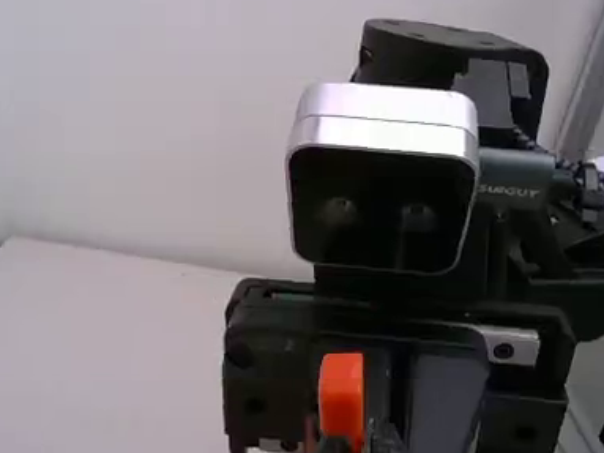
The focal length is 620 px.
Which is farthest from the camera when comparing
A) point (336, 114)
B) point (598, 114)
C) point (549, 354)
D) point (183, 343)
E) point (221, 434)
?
point (598, 114)

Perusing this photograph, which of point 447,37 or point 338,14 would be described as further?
point 338,14

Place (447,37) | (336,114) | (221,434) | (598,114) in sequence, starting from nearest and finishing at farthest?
(336,114) < (447,37) < (221,434) < (598,114)

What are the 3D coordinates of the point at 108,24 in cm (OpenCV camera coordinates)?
(-25.3, -26.5, 83.3)

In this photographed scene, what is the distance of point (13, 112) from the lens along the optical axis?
0.881 metres

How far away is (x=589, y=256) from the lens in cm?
25.1

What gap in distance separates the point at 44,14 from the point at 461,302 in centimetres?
80.3

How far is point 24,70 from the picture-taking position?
0.857 meters

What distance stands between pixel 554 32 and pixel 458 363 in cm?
80.1

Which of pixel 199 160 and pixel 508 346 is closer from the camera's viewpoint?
pixel 508 346

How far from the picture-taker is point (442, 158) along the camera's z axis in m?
0.129

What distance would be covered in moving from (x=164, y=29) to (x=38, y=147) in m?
0.251

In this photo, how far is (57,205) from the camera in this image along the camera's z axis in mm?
940

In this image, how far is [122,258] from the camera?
0.956 metres

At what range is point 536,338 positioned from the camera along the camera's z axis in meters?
0.174

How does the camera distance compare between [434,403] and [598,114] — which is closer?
[434,403]

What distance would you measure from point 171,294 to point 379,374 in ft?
2.513

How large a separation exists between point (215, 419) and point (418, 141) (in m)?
0.598

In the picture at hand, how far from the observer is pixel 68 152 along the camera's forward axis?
35.63 inches

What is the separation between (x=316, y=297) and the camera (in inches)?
7.21

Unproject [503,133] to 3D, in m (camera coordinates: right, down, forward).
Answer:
(0.054, -0.025, 0.160)

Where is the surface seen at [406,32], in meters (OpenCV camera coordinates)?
(0.039, -0.072, 0.226)

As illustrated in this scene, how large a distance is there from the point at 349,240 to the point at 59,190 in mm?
859
